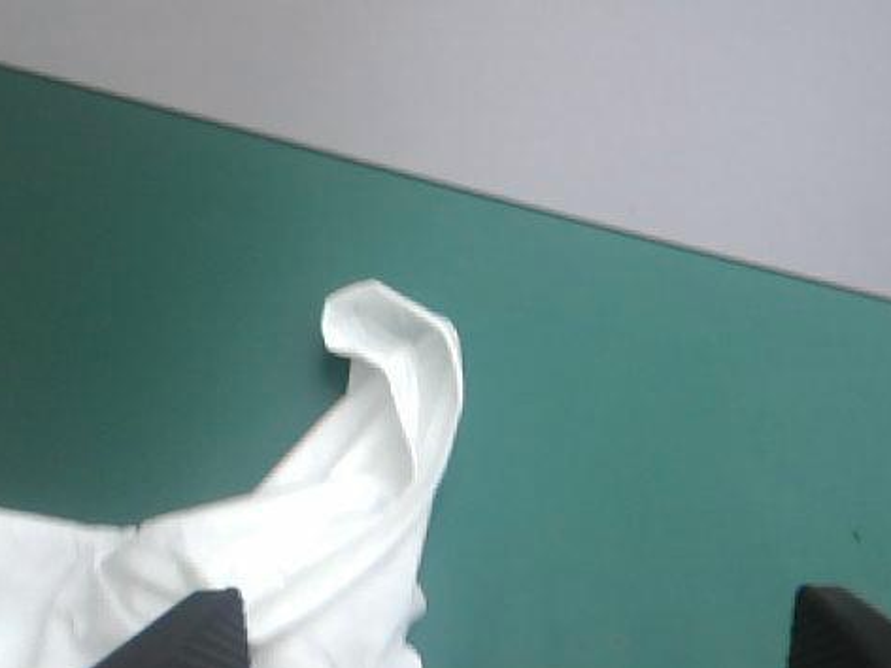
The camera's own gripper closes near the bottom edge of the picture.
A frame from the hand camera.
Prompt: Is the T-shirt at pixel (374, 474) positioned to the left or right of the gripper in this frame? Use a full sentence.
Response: With respect to the fingers, the T-shirt at pixel (374, 474) is located on the left.

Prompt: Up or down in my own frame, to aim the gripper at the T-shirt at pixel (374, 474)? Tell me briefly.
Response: Move down.

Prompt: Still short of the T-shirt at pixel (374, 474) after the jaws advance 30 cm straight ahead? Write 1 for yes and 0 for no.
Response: 0

